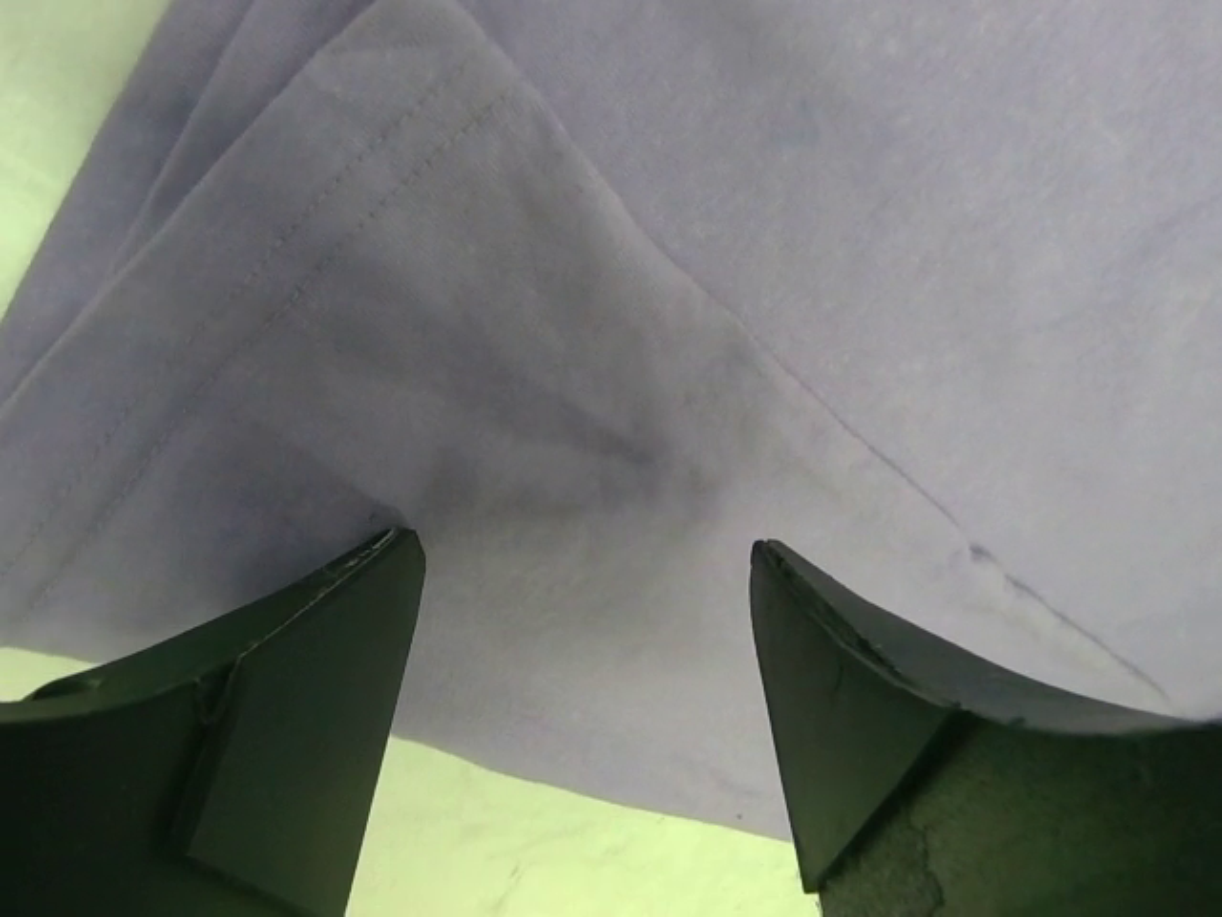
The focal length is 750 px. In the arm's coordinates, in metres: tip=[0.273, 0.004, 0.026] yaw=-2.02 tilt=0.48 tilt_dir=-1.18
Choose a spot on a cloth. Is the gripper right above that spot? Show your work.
Cloth: pixel (596, 295)
Spot straight below the gripper: (562, 514)
Error right in the image ≈ 0.008 m
Error up in the image ≈ 0.048 m
Image right, in the arm's axes = (cos(yaw), sin(yaw)) = (cos(-2.02), sin(-2.02)) = (-0.434, -0.901)
Image up, in the arm's axes = (-sin(yaw), cos(yaw)) = (0.901, -0.434)
Move = error right · image right + error up · image up = 0.008 · (-0.434, -0.901) + 0.048 · (0.901, -0.434) = (0.040, -0.028) m
Goal = tip + move = (0.273, 0.004) + (0.040, -0.028) = (0.313, -0.024) m
Length of the move = √(0.040² + (-0.028)²) = 0.049 m
Lined up (within 0.02 m)? 0.049 ≥ 0.02, so no
